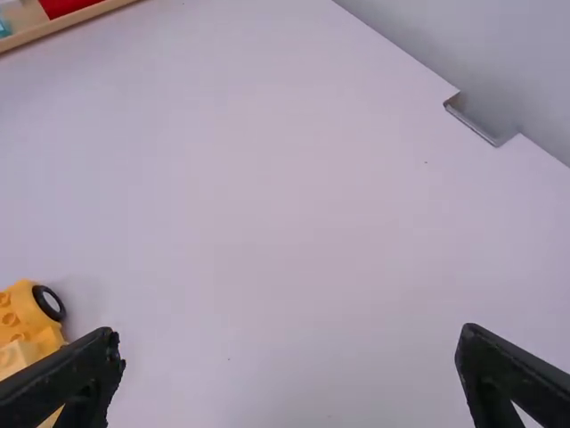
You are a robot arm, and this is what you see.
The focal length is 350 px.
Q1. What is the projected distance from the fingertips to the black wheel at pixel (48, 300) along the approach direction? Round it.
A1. Close to 11 centimetres.

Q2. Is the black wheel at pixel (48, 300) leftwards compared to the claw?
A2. Yep

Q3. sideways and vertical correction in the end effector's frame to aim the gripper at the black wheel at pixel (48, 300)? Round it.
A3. It's 16 centimetres left and 8 centimetres down in the gripper's frame.

